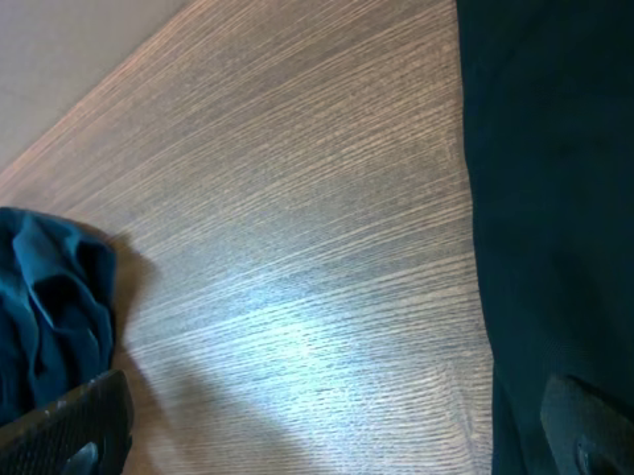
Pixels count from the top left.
Q1. Calculate the gripper-frame translation, excluding approach, that aligns the gripper with the dark garment at <620, 90>.
A1. 0.101 m to the right and 0.055 m up

Q2. How much approach distance remains between the fingertips and the dark garment at <620, 90>?
A2. about 0.095 m

